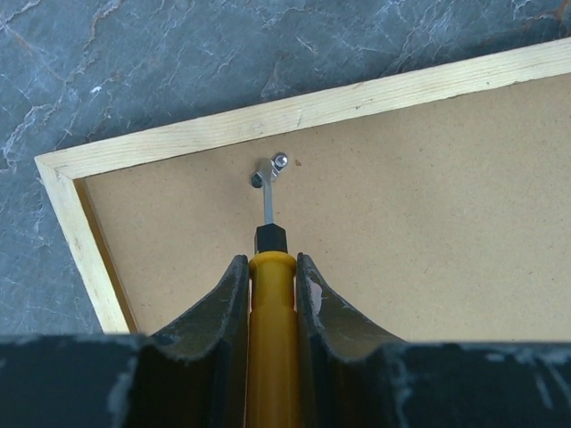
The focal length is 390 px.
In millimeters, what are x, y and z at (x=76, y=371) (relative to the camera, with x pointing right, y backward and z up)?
(-18, -32, -13)

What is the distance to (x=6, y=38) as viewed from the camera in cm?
18.3

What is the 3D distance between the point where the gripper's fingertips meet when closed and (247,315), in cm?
4.8

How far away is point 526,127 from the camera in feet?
0.612

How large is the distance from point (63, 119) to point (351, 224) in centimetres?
15.8

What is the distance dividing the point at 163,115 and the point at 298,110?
0.232ft

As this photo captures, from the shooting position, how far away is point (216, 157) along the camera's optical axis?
0.192m

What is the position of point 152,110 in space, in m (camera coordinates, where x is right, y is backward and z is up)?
(-0.067, -0.194, 0.053)

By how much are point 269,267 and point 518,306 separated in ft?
0.539

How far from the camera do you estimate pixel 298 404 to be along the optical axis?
93mm

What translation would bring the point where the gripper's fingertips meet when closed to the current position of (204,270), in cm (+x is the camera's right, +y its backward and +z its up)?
(-4.0, -6.1, -1.2)

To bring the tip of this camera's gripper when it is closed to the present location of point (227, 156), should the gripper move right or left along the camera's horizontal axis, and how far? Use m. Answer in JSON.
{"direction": "left", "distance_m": 0.024}

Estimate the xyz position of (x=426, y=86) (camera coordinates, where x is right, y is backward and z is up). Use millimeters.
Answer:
(62, -171, 56)

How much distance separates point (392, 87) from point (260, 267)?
0.101m

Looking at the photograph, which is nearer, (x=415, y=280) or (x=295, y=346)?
(x=295, y=346)

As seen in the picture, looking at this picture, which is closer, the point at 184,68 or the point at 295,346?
the point at 295,346

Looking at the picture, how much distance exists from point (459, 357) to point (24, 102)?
22.8 centimetres

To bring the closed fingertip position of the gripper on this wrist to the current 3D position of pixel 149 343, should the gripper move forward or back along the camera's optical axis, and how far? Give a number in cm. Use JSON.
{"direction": "back", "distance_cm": 11.4}

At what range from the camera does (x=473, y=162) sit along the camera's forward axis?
0.192 m

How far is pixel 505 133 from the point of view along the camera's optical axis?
0.187 metres

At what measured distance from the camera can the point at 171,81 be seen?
18.9 cm

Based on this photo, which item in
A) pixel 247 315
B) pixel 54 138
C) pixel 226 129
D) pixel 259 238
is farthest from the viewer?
pixel 54 138

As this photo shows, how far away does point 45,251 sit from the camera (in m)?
0.217

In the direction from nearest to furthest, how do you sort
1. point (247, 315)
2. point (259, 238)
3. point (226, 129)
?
point (247, 315) → point (259, 238) → point (226, 129)

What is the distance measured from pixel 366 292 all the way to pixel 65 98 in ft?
0.613

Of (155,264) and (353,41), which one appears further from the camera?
(155,264)

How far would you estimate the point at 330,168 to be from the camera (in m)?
0.193
